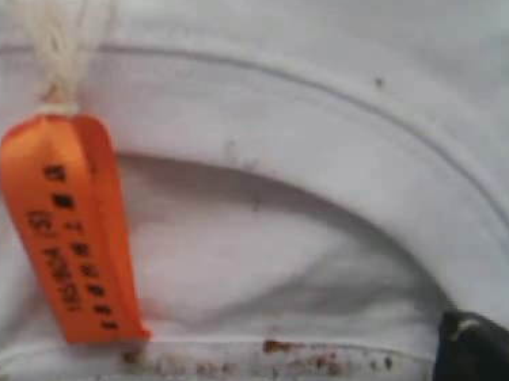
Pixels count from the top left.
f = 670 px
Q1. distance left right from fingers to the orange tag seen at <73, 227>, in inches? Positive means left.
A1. 0.7

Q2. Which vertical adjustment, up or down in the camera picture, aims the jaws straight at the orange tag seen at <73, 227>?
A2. up

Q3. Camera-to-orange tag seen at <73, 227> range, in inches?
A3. 4.0

